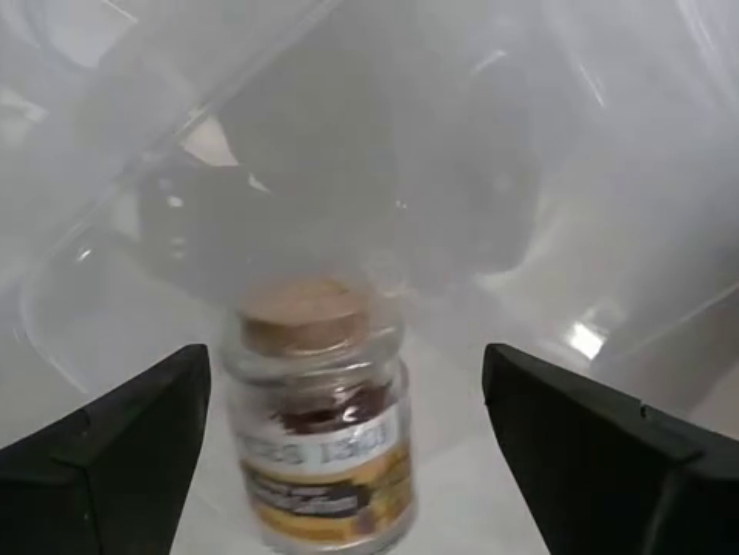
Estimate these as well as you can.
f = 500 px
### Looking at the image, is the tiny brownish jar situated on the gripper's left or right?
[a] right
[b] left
b

